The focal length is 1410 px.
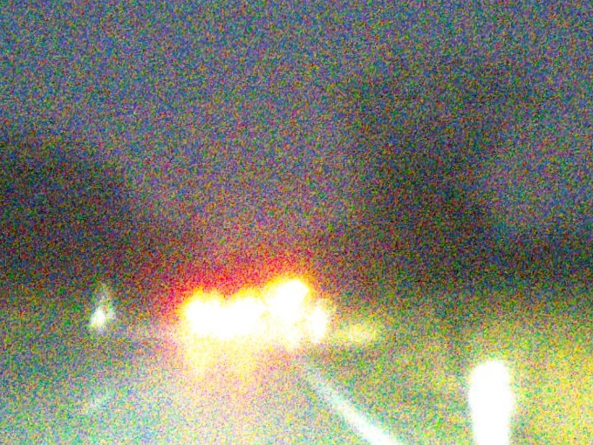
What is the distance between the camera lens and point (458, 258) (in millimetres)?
59722

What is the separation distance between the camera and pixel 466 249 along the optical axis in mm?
59838

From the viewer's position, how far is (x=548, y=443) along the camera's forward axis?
1631 cm

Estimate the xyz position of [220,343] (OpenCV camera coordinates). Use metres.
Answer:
(-2.33, 3.54, 42.99)

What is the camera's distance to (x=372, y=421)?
18.0m

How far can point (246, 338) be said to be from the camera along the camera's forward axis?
42.8 meters

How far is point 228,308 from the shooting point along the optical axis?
42.9 meters

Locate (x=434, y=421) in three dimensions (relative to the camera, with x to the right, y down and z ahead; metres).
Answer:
(1.68, 2.31, 17.19)

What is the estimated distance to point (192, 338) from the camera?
141 ft

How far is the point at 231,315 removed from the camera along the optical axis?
141 feet

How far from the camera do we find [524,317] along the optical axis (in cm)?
3217
